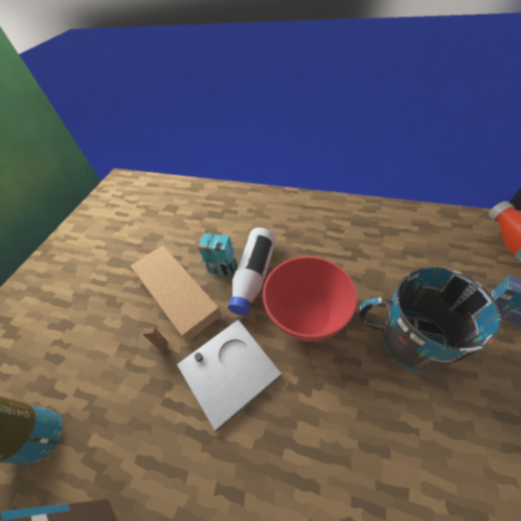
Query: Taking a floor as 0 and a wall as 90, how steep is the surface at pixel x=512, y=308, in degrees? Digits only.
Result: 90
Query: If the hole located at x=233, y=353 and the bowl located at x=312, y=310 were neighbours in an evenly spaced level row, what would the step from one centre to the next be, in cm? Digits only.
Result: 11
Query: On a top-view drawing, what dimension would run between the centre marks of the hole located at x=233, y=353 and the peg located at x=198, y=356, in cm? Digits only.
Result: 4
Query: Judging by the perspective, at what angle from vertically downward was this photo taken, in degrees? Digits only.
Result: 38
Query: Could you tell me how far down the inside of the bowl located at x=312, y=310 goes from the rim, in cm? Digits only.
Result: 5
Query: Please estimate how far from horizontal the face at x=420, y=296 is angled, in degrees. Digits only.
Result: 84
